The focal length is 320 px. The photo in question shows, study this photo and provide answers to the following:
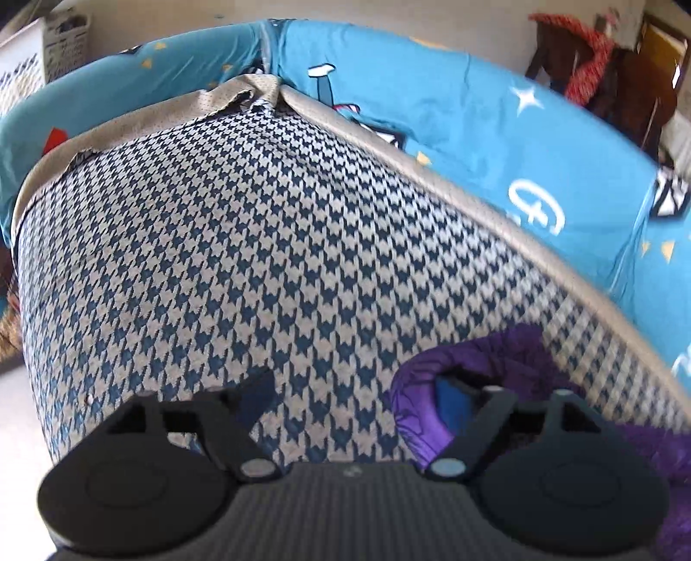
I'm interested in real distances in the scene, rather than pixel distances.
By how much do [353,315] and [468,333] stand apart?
0.321 feet

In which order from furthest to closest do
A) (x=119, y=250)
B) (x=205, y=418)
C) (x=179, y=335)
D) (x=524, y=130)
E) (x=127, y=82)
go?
(x=127, y=82), (x=524, y=130), (x=119, y=250), (x=179, y=335), (x=205, y=418)

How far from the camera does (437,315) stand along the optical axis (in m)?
0.267

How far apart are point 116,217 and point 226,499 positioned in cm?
37.5

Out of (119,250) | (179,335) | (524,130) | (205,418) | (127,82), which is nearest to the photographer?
(205,418)

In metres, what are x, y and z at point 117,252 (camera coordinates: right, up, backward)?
(-0.245, 0.046, -0.267)

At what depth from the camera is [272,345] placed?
0.784 feet

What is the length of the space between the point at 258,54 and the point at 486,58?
1206 mm

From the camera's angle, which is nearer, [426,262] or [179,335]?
[179,335]

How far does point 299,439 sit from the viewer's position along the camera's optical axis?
0.199 m

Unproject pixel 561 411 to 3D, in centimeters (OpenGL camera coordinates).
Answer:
(6.0, -3.3, -7.4)

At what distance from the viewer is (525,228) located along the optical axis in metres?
0.338

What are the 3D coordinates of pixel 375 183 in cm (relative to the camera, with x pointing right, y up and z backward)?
(2.8, 13.6, -36.7)

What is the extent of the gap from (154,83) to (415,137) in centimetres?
44.7

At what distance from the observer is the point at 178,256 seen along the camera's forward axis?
27.8 centimetres

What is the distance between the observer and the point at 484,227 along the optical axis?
34.2cm

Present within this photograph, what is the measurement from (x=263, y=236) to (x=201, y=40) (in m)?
0.441

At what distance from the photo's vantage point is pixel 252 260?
0.286 m

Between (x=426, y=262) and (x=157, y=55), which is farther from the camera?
(x=157, y=55)

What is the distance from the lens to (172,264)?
271 mm

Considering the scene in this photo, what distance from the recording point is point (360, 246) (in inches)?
12.09

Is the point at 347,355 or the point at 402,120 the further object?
the point at 402,120

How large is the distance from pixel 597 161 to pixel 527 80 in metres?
0.135
